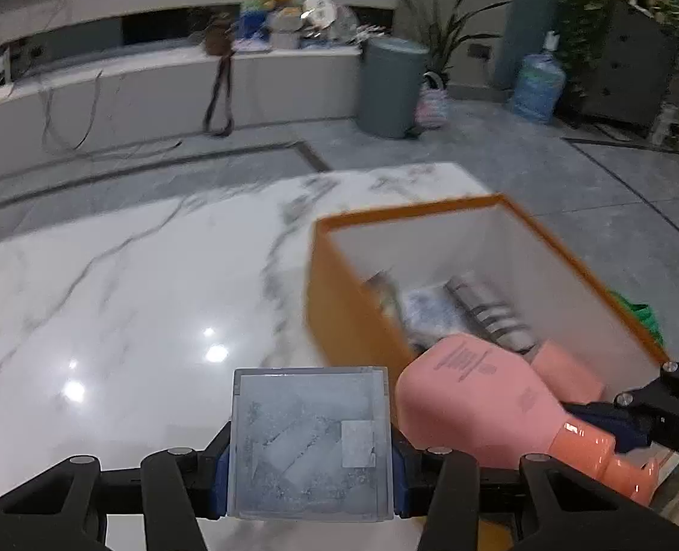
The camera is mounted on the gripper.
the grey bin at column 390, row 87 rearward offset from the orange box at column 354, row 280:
131 cm.
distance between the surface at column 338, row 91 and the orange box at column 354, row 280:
161 cm.
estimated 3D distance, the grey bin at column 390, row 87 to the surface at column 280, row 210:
127 cm.
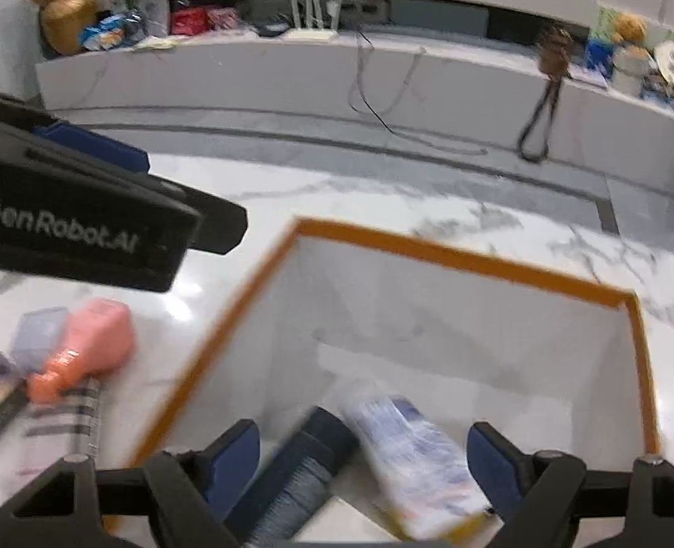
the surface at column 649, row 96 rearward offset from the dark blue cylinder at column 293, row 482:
95 cm.
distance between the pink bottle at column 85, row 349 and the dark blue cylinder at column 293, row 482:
18 cm.
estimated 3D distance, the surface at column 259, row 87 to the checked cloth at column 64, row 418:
141 cm.
